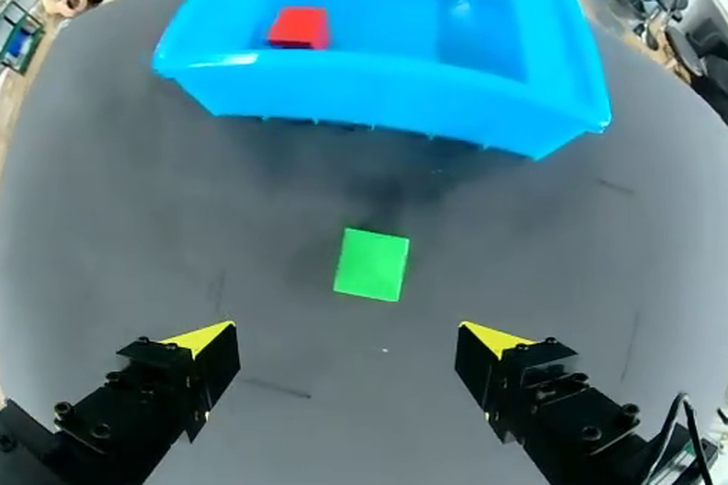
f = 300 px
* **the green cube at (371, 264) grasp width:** 32 mm
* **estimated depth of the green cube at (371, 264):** 138 mm
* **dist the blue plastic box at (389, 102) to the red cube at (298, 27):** 78 mm
